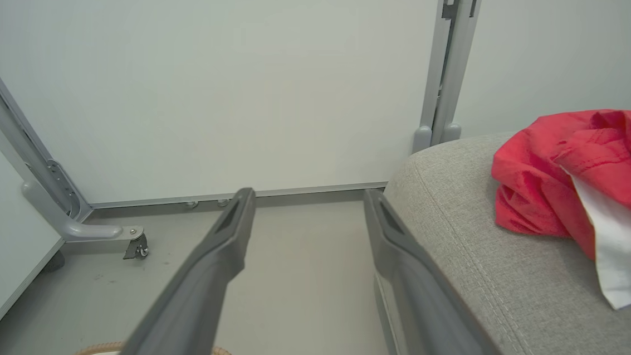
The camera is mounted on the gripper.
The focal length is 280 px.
How far is the clothing at (567, 169) from where the picture was taken?
Answer: 20.2 cm
Which of the seat at (478, 253) and the spot at (547, 289) is the camera farther from?
Answer: the seat at (478, 253)
Let me know the depth of the spot at (143, 295).
Answer: 60.3 cm
Tell me the distance from the viewpoint to the spot at (182, 35).
Answer: 51.7 cm
